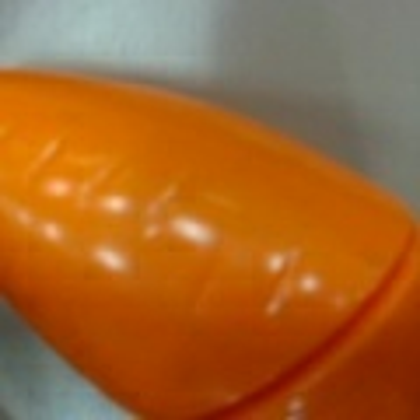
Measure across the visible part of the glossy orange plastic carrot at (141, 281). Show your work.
Physical size ~ 2.7 cm
Endpoints: (94, 377), (224, 117)
Size in the image = sqrt((224 - 94)**2 + (377 - 117)**2) = 291 px
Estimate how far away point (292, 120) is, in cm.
6.8
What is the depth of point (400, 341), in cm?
4.5
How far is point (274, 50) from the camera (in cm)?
6.5
